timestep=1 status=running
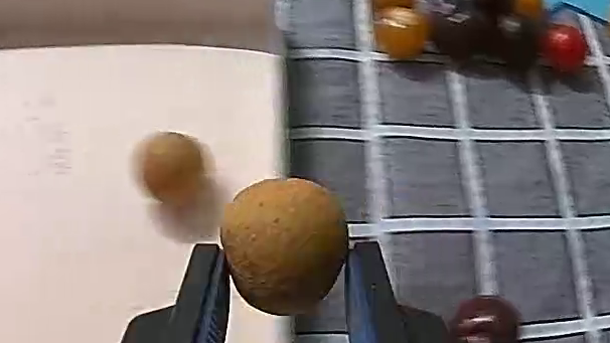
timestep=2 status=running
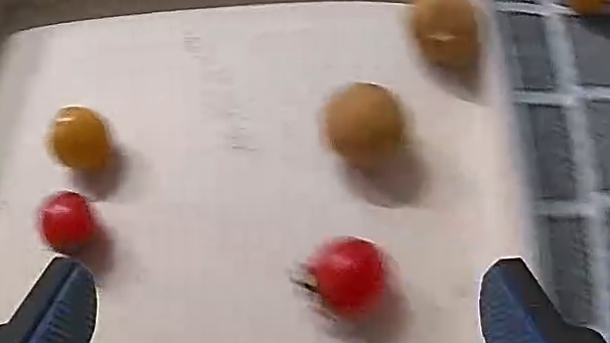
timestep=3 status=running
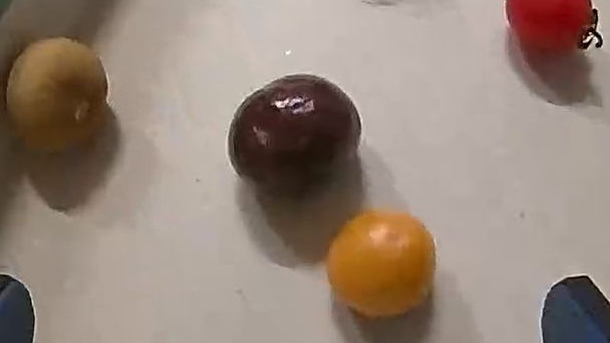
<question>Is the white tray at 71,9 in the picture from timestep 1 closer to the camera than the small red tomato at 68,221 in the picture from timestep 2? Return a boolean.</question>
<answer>false</answer>
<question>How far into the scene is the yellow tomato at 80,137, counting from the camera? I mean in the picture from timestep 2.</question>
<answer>approximately 19.9 cm</answer>
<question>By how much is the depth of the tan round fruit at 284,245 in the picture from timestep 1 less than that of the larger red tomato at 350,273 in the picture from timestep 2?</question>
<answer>5.1 cm</answer>
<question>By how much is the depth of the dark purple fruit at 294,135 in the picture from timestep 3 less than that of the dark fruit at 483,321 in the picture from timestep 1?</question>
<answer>5.9 cm</answer>
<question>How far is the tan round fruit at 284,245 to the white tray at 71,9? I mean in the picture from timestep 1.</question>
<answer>approximately 19.9 cm</answer>
